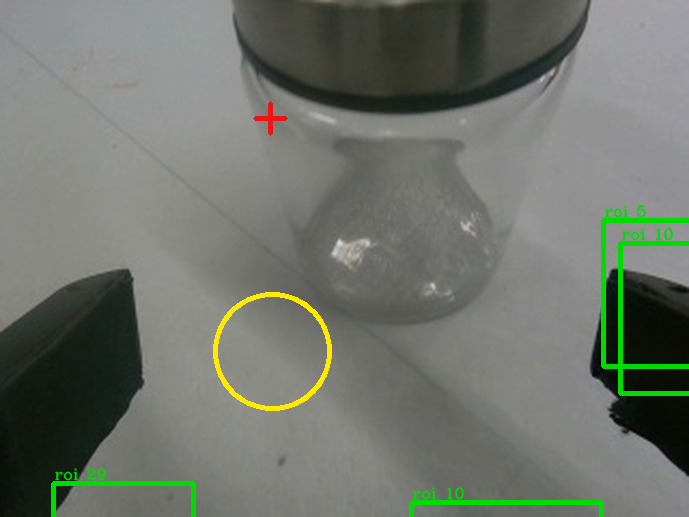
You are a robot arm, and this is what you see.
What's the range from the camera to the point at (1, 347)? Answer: Approximately 6.0 cm
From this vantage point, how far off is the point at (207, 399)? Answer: Approximately 14.8 cm
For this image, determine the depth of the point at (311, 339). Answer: Approximately 15.6 cm
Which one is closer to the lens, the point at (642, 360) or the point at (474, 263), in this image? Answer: The point at (642, 360)
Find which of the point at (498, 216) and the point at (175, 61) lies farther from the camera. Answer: The point at (175, 61)
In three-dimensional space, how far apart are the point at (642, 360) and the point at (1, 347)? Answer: Approximately 9.9 cm
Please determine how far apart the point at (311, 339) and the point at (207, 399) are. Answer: Approximately 3.8 cm
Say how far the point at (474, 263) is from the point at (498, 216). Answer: Approximately 2.3 cm
